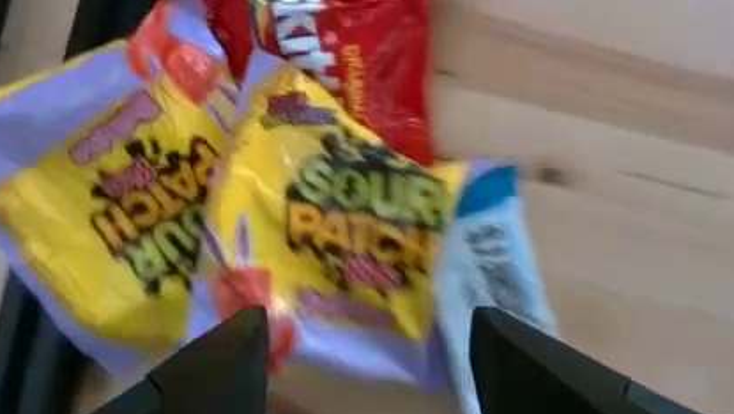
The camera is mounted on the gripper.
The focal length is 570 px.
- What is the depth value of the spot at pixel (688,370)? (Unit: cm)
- About 15.6 centimeters.
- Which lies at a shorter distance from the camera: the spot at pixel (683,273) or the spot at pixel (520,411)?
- The spot at pixel (520,411).
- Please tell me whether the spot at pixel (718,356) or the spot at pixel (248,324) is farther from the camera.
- The spot at pixel (718,356).
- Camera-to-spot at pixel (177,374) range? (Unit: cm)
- About 7.2 centimeters.
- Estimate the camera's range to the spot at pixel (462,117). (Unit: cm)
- About 16.3 centimeters.
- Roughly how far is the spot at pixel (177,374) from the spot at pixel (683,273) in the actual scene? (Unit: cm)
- About 13.9 centimeters.
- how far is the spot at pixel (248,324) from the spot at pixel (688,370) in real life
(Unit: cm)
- About 12.6 centimeters.
